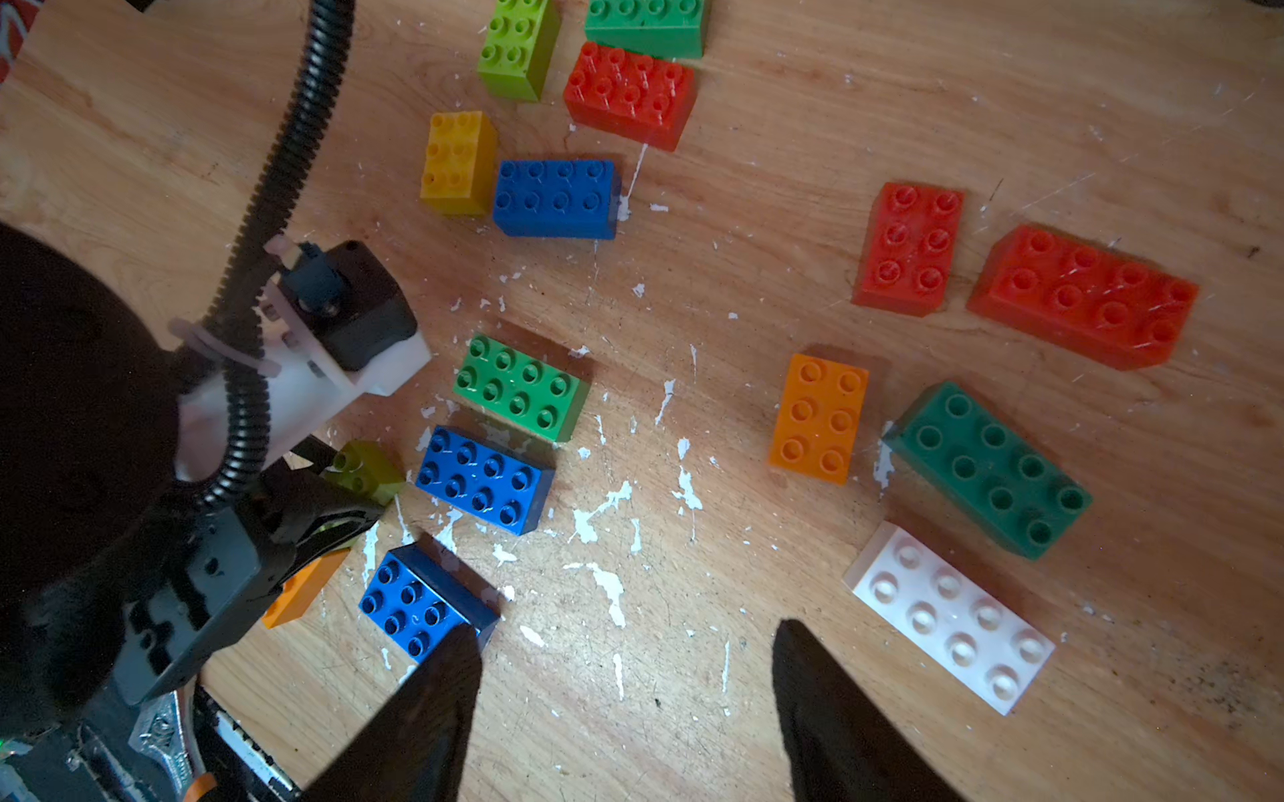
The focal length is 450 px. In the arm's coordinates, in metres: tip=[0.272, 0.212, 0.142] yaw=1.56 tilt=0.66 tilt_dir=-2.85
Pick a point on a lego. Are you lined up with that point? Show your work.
Lego: pixel (1085, 299)
Going straight down, the gripper lands at: (691, 549)
Gap right in the picture ≈ 0.161 m
Gap up in the picture ≈ 0.100 m
Picture right, in the arm's axes = (cos(yaw), sin(yaw)) = (cos(1.56), sin(1.56)) = (0.011, 1.000)
Picture up, in the arm's axes = (-sin(yaw), cos(yaw)) = (-1.000, 0.011)
Move = gap right · picture right + gap up · picture up = 0.161 · (0.011, 1.000) + 0.100 · (-1.000, 0.011) = (-0.098, 0.162) m
New position = tip + move = (0.272, 0.212) + (-0.098, 0.162) = (0.174, 0.374) m
Distance to move = √((-0.098)² + 0.162²) = 0.189 m
Lined up (within 0.02 m)? 0.189 ≥ 0.02, so no
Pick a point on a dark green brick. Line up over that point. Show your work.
Dark green brick: pixel (970, 455)
Going straight down, the gripper lands at: (691, 549)
Gap right in the picture ≈ 0.114 m
Gap up in the picture ≈ 0.041 m
Picture right, in the arm's axes = (cos(yaw), sin(yaw)) = (cos(1.56), sin(1.56)) = (0.011, 1.000)
Picture up, in the arm's axes = (-sin(yaw), cos(yaw)) = (-1.000, 0.011)
Move = gap right · picture right + gap up · picture up = 0.114 · (0.011, 1.000) + 0.041 · (-1.000, 0.011) = (-0.040, 0.114) m
New position = tip + move = (0.272, 0.212) + (-0.040, 0.114) = (0.232, 0.326) m
Distance to move = √((-0.040)² + 0.114²) = 0.121 m
Lined up before moving (within 0.02 m)? 0.121 ≥ 0.02, so no
